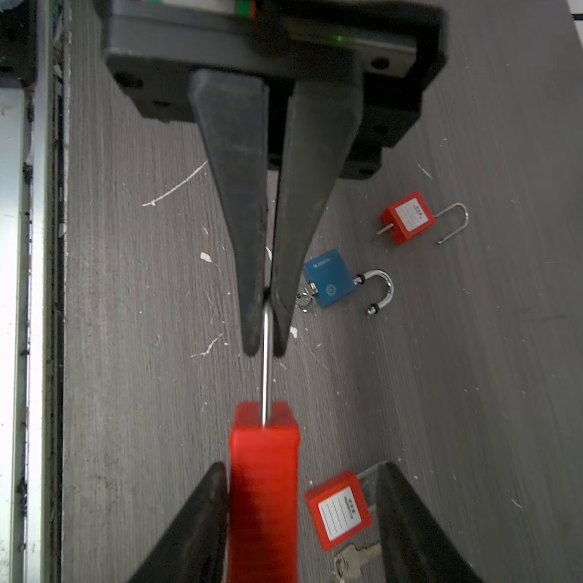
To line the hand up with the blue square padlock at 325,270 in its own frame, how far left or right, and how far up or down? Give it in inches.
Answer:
0.9 in right and 1.8 in down.
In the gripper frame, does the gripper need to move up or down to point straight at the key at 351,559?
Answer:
Down.
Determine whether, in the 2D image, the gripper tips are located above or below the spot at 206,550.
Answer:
Above.
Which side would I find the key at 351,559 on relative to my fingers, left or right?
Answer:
Right.
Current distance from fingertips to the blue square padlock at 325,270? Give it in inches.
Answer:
9.5 in.
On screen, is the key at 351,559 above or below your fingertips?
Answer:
Below.
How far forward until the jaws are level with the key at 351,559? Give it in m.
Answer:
0.095 m.
